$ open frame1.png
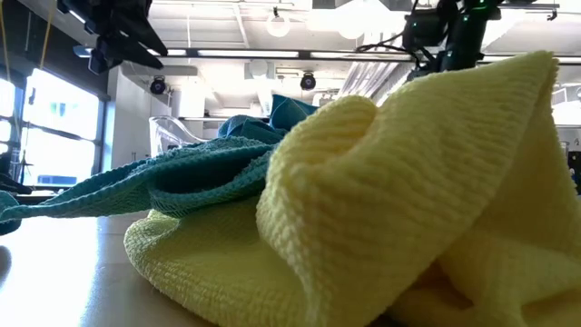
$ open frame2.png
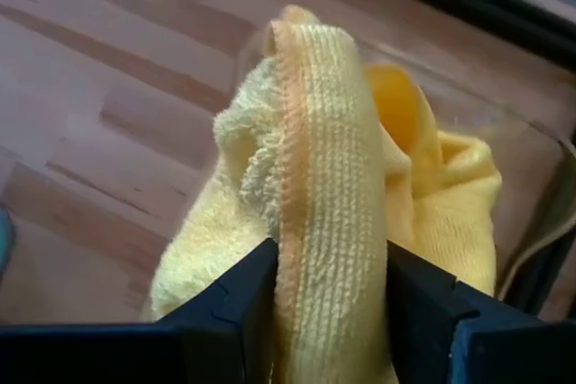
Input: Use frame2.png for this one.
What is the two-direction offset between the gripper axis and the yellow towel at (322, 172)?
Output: 0.4 centimeters left and 3.1 centimeters up
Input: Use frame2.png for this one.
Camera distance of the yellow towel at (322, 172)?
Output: about 8.5 centimeters
